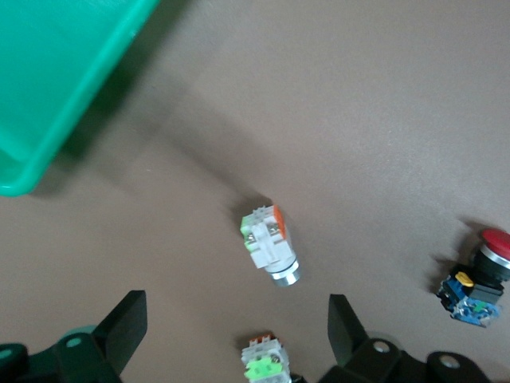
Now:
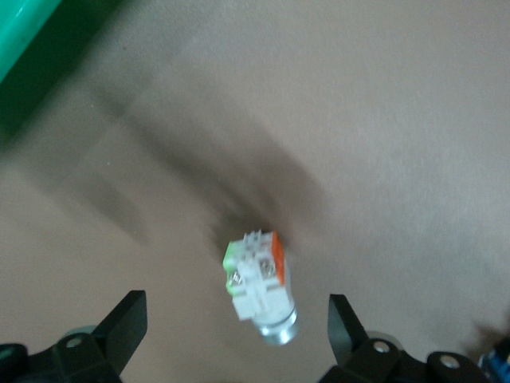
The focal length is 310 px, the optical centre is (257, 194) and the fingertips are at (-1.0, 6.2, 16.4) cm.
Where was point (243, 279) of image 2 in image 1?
[256, 238]
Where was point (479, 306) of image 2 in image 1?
[433, 243]
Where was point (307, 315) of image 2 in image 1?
[307, 265]
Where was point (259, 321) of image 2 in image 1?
[271, 268]
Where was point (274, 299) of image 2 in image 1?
[280, 250]
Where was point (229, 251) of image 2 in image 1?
[244, 222]
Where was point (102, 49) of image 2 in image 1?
[137, 89]
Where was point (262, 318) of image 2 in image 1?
[273, 266]
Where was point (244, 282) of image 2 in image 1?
[257, 240]
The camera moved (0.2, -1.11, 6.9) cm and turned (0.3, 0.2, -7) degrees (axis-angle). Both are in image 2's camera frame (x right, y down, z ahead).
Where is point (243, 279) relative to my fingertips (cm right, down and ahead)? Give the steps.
Match in image 1: (256, 238)
Lens distortion: small
With the camera's turn undone = (256, 238) rotated by (-0.3, -0.2, 7) degrees = (249, 239)
Disparity in y = 239 - 279 = -40 px
Pixels from centre = 239 - 194 = 45 px
Depth = (focal length · move down - pixels from centre · move ahead) / disparity = (310 · (-1.11) - 45 · 6.9) / (-40) = (-344.1 - 310.5) / (-40) = -654.6 / (-40) = 16.4 cm
Right of the camera = (x - centre x) · depth / focal length = (243 - 257) · 16.4 / 310 = -0.7 cm
Down from the camera = (y - centre y) · depth / focal length = (279 - 194) · 16.4 / 310 = 4.5 cm
From the fingertips = (right, down, depth) - fingertips = (-0.7, 4.5, 16.4) - (-1.0, 6.2, 16.4) = (0.3, -1.7, 0.0) cm
Would the fingertips close on that exact spot? maybe
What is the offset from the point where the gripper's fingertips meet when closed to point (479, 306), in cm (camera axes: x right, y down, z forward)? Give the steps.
Match in image 1: (433, 243)
Lens distortion: small
With the camera's turn undone = (433, 243) rotated by (-0.3, -0.2, 7) degrees = (424, 266)
Disparity in x = 424 - 479 = -55 px
Pixels from centre = 424 - 257 = 167 px
Depth = (focal length · move right - pixels from centre · move ahead) / disparity = (310 · 0.2 - 167 · 6.9) / (-55) = (62 - 1152.3) / (-55) = -1090.3 / (-55) = 19.8 cm
Right of the camera = (x - centre x) · depth / focal length = (479 - 257) · 19.8 / 310 = 14.2 cm
Down from the camera = (y - centre y) · depth / focal length = (306 - 194) · 19.8 / 310 = 7.2 cm
From the fingertips = (right, down, depth) - fingertips = (14.2, 7.2, 19.8) - (-1.0, 6.2, 16.4) = (15.2, 1.0, 3.4) cm
Would the fingertips close on that exact spot? no
